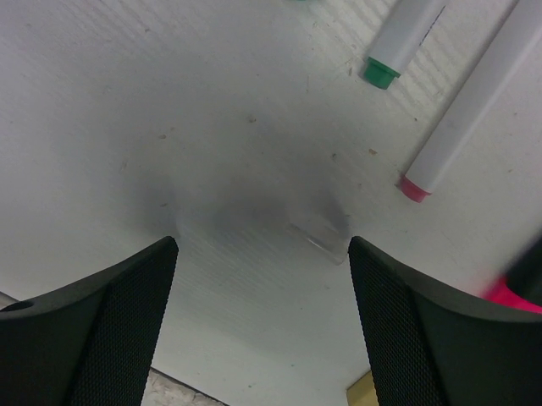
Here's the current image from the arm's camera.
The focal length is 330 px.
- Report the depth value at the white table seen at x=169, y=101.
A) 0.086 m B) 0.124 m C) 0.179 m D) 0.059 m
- B
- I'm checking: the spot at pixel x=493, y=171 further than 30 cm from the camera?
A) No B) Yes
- A
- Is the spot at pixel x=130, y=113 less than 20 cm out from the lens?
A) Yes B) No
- A
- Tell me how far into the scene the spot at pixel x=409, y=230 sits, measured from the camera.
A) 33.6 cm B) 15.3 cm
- B
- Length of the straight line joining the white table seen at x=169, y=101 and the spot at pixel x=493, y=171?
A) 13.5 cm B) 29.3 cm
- A
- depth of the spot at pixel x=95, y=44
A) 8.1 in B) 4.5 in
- B
